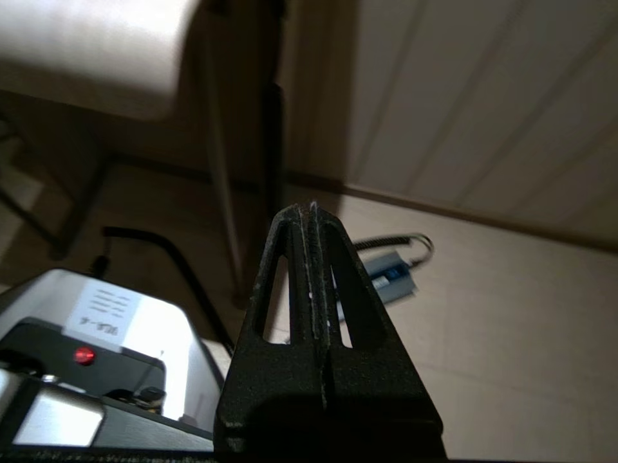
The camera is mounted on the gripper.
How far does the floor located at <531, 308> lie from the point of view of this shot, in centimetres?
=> It's 113 centimetres away.
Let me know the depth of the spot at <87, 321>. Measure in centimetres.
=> About 67 centimetres.
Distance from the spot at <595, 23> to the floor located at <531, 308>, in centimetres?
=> Somewhere around 72 centimetres.
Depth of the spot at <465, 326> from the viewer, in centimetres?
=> I'd estimate 109 centimetres.
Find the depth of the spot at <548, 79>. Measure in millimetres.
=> The spot at <548, 79> sits about 740 millimetres away.
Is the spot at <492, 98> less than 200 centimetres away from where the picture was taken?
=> Yes.
